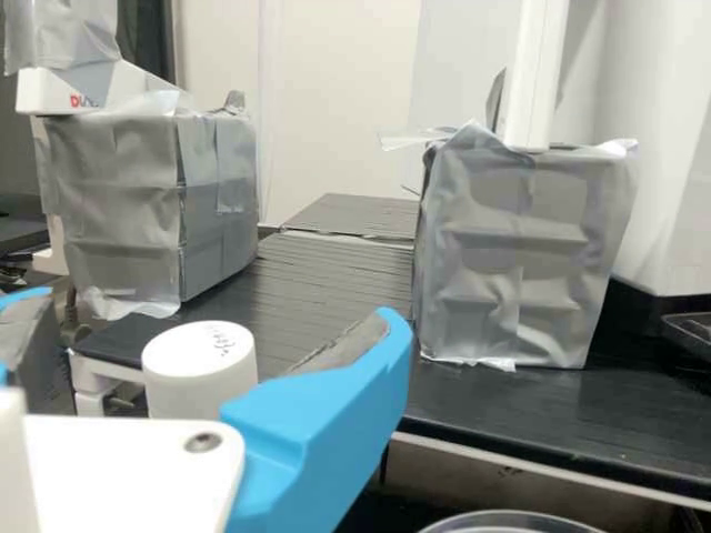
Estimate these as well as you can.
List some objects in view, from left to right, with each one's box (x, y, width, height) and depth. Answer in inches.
1. gray taped box: [42, 93, 216, 227], 11.3 in
2. gray taped box: [413, 123, 224, 247], 9.5 in

